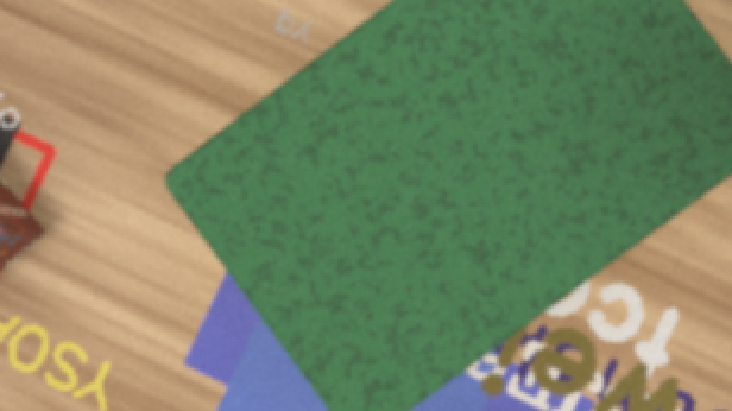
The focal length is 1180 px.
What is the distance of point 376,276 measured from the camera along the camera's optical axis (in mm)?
204

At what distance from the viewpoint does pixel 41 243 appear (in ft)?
0.80

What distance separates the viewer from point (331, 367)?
0.669ft

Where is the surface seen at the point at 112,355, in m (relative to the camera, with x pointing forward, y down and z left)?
(0.241, 0.031, 0.052)

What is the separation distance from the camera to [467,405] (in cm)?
23.5

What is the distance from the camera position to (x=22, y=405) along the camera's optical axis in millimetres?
242

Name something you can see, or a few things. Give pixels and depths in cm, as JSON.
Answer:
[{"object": "sponge", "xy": [471, 155], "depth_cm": 20.4}]

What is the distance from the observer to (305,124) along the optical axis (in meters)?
0.21

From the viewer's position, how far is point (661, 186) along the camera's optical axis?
20.1 centimetres

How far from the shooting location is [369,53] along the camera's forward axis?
0.21 meters
